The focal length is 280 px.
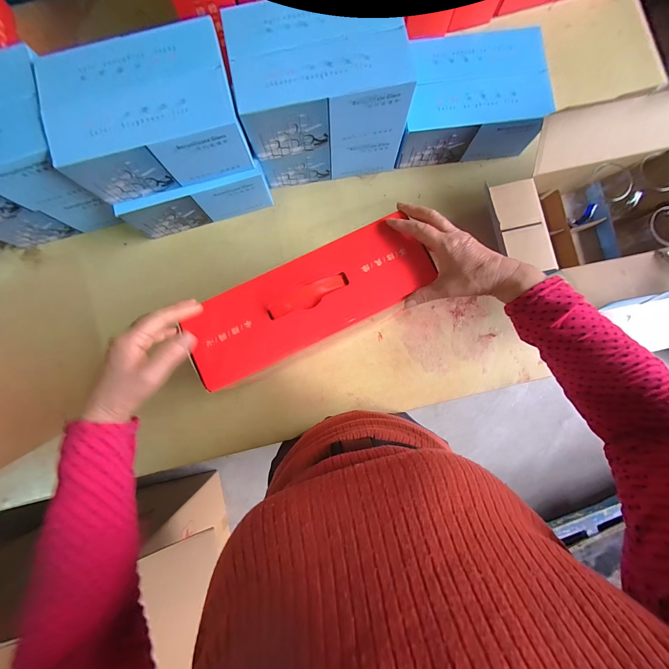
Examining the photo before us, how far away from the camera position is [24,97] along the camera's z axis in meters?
0.45

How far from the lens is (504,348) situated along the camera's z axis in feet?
2.09

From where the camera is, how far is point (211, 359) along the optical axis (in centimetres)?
36.6

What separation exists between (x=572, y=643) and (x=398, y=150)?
722 mm

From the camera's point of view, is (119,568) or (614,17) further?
(614,17)

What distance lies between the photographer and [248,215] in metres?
0.67

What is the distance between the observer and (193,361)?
0.37 metres

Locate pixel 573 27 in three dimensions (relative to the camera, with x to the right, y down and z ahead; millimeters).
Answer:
(582, -745, 691)

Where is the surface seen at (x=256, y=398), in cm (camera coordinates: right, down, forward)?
(-17.3, 14.1, 63.1)

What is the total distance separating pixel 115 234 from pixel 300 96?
514mm

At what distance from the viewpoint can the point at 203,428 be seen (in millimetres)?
634

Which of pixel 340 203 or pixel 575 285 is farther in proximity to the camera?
pixel 340 203

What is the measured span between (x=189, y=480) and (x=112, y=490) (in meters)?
1.14

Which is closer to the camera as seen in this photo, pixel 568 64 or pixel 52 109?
pixel 52 109

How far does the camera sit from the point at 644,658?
13.9 cm

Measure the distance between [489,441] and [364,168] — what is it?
1.29 m

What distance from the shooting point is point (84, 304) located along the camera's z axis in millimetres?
656

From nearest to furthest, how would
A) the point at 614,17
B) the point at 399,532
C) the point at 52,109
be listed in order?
the point at 399,532 → the point at 52,109 → the point at 614,17

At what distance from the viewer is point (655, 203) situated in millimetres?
592

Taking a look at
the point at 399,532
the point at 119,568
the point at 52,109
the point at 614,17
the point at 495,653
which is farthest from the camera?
the point at 614,17

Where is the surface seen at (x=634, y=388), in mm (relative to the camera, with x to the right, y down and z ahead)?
(289, 52, 274)

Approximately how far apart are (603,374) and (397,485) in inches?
9.42

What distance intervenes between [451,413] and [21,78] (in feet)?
5.23
